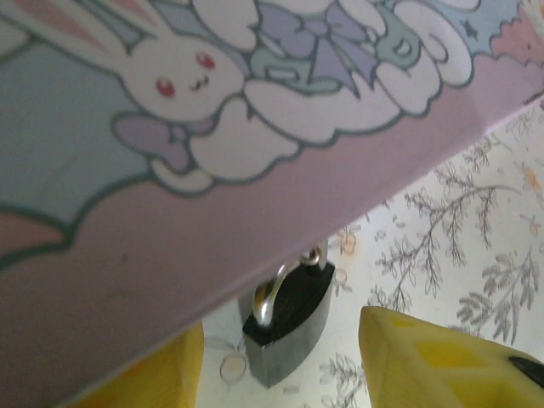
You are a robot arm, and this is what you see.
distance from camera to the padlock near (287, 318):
9 centimetres
